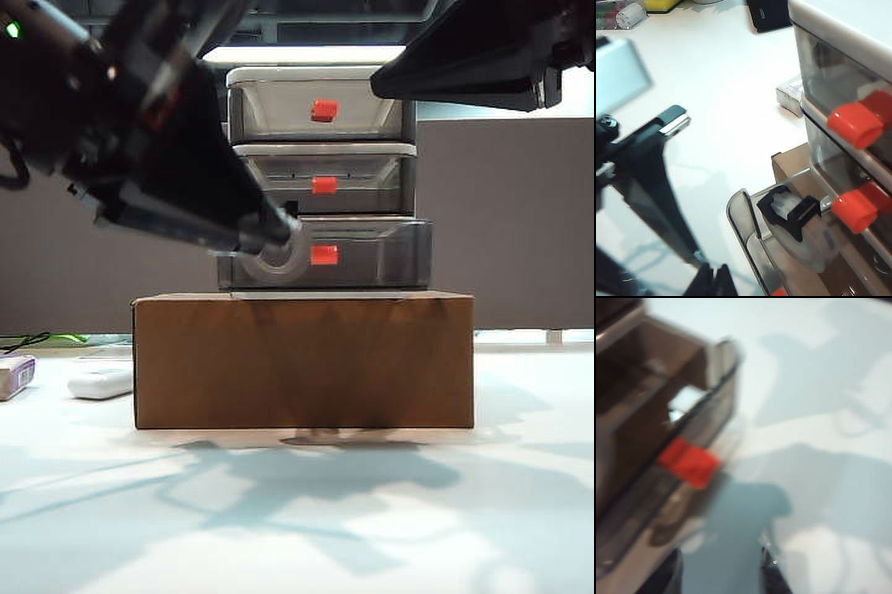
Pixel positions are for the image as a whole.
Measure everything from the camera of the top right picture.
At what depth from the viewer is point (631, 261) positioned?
1.234 ft

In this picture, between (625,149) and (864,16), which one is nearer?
(864,16)

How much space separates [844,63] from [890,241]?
85 millimetres

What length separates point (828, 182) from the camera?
203 millimetres

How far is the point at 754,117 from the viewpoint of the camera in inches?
20.06

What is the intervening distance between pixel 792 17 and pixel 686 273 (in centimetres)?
27.4

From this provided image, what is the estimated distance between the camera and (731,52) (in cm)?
67.4

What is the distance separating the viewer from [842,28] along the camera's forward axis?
0.125 meters

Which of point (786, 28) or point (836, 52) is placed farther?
point (786, 28)

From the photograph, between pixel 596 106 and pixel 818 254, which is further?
pixel 818 254

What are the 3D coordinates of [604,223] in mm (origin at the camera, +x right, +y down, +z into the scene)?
(-160, 87, 423)

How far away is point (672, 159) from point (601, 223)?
0.115m

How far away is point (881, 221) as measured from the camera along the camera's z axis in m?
0.165

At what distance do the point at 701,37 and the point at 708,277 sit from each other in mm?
716

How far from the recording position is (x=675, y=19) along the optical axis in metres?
0.868

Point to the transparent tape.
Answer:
[801,229]

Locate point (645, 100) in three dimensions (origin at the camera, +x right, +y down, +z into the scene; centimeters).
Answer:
(-16.5, -8.0, 61.1)

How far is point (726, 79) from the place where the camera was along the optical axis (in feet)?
1.986
